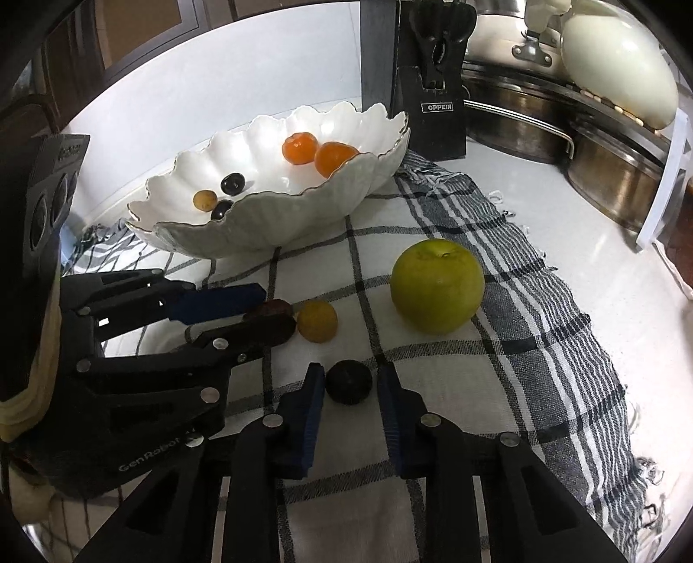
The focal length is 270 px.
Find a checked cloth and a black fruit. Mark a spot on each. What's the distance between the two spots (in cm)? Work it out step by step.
Checked cloth: at (498, 347), depth ≈ 12.8 cm
Black fruit: at (349, 382), depth ≈ 11.8 cm
Difference across the image ≈ 8.2 cm
Depth difference = 12.8 - 11.8 = 1.0 cm
Total distance = √(difference across the image² + depth difference²) = √(8.2² + 1.0²) = 8.3 cm
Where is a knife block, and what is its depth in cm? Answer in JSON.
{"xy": [433, 87], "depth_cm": 21.4}
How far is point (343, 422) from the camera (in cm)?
11.6
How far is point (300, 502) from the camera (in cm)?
9.3
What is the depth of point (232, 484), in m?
0.049
